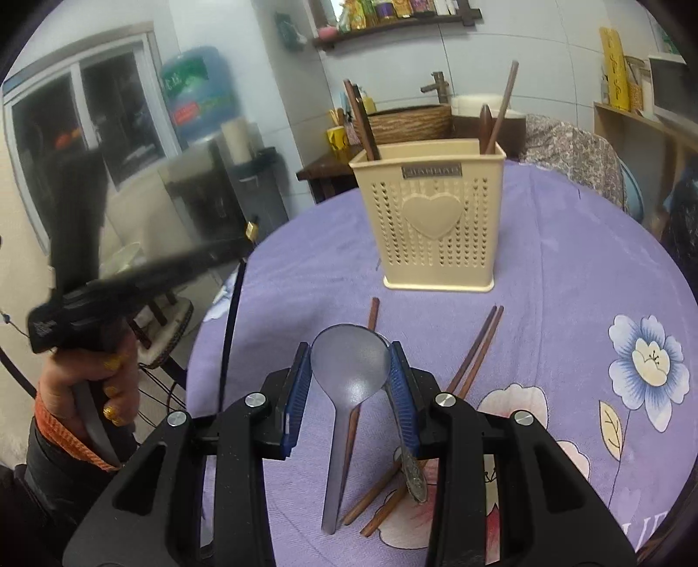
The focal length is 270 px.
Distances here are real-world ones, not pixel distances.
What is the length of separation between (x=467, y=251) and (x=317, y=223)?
0.325 meters

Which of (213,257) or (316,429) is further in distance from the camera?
(316,429)

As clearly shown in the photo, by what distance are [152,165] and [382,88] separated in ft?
3.615

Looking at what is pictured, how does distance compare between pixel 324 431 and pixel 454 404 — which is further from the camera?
pixel 324 431

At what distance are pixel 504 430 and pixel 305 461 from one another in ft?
0.587

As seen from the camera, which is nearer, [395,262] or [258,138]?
[395,262]

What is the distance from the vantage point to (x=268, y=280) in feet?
1.304

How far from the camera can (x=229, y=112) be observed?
82.4 cm

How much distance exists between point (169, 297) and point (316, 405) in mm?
621

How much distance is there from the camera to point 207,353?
30.6 cm

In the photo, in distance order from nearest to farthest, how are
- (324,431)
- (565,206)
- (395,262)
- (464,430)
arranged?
(464,430), (324,431), (395,262), (565,206)

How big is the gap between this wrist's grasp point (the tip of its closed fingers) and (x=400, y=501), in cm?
12.7

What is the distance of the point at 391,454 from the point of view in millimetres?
175

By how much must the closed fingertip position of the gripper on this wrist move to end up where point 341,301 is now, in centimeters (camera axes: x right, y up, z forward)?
(-1.1, 1.2, 19.4)

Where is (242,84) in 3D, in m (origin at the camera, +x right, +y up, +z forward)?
(-0.436, 0.795, 0.805)

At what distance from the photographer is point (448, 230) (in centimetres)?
24.2

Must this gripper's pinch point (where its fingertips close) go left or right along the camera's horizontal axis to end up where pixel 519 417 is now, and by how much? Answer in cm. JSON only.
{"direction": "right", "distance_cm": 5.0}

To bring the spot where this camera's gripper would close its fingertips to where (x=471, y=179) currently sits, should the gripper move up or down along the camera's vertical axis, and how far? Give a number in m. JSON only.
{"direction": "up", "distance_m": 0.123}

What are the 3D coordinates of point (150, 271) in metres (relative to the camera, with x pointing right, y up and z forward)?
(-0.101, 0.005, 0.109)

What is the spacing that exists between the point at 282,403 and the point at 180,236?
3.983 ft

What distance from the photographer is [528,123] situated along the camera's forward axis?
68.1cm

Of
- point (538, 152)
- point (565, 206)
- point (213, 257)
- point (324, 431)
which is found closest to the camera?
point (213, 257)

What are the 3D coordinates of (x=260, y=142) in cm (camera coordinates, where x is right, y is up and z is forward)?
(-37.5, 57.8, 96.9)

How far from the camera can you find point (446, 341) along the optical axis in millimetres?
243

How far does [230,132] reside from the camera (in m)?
0.751

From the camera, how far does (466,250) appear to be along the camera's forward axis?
253 millimetres

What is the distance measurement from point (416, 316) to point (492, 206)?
13.7cm
